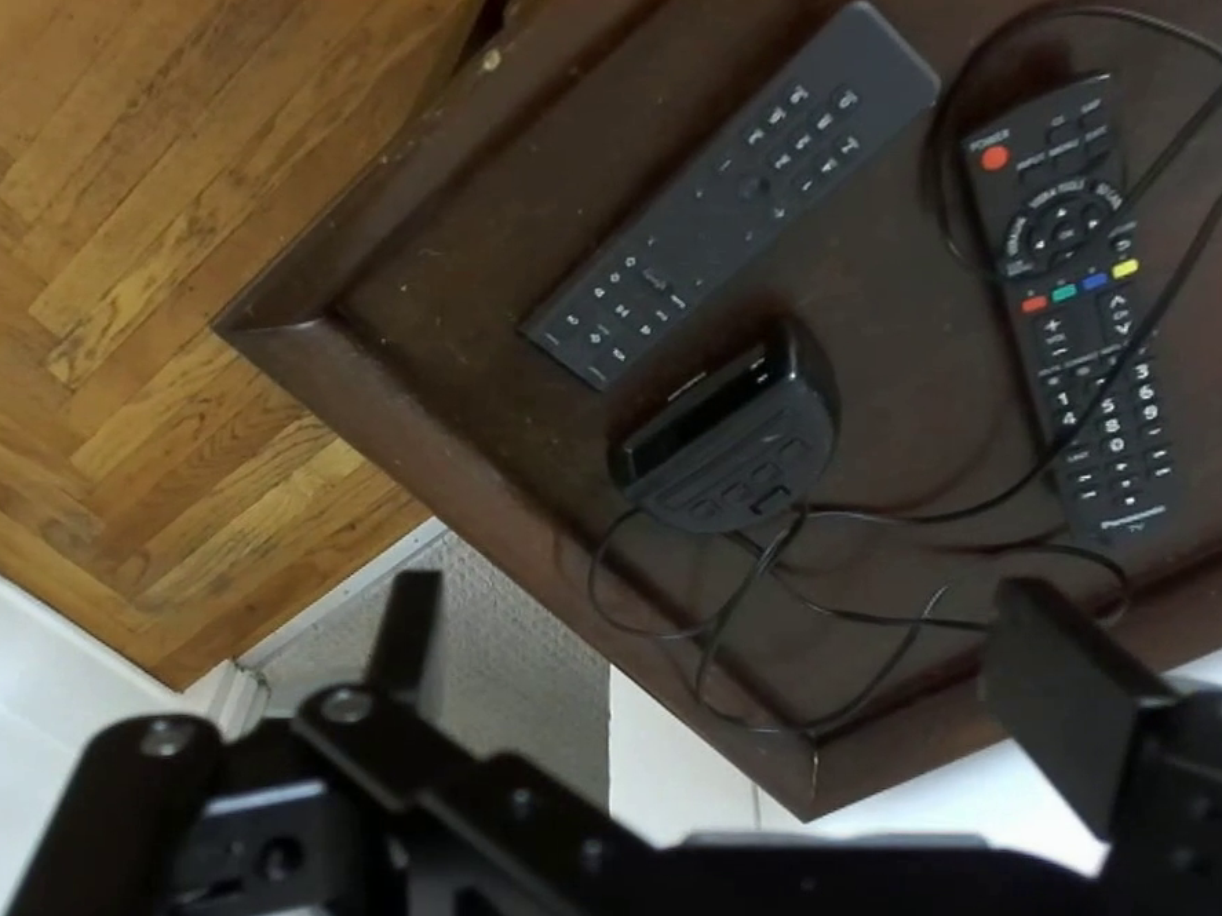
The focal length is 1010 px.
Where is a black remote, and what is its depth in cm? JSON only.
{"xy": [853, 87], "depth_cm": 34.1}
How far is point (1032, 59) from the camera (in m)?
0.355
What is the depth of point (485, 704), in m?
1.533
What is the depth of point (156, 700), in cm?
165.5
